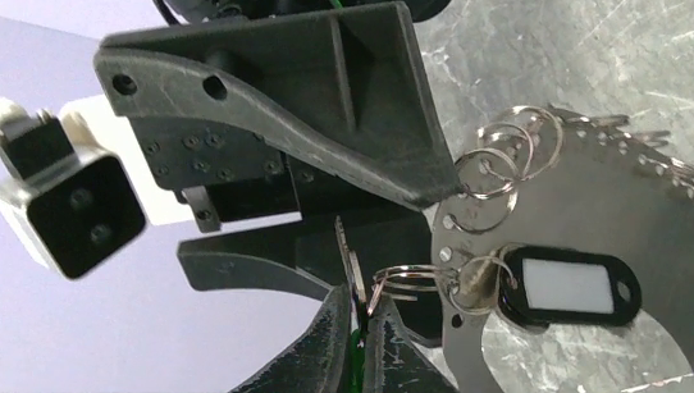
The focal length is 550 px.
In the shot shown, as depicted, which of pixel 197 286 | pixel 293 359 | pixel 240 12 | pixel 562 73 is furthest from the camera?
pixel 562 73

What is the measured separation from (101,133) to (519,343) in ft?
1.310

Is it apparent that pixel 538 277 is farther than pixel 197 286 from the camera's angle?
No

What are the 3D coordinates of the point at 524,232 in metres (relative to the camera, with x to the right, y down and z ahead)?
(0.051, 0.010, 0.153)

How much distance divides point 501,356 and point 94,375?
49.6cm

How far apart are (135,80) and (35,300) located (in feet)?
2.063

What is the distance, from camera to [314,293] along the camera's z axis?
20.6cm

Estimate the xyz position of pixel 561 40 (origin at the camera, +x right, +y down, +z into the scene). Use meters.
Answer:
(0.193, -0.140, 0.492)

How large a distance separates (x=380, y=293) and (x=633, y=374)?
337 mm

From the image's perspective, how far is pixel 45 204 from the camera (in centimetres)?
20.8

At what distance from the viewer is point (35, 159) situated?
0.692 ft

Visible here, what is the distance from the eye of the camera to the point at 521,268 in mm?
150

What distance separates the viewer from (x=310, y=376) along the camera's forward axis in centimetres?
8.6

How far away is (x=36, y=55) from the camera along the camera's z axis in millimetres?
854

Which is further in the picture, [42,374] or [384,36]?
[42,374]

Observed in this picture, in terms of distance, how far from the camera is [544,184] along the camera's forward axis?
0.157 meters

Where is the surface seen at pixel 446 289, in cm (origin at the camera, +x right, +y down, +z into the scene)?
(2.7, 2.6, 14.8)

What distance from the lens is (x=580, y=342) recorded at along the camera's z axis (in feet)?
1.406

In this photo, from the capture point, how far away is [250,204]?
9.49 inches

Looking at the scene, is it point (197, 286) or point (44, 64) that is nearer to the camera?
point (197, 286)

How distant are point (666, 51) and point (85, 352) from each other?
701 mm

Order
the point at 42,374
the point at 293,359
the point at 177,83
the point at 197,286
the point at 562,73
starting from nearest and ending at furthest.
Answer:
the point at 293,359 < the point at 177,83 < the point at 197,286 < the point at 562,73 < the point at 42,374

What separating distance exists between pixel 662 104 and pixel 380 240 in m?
0.300
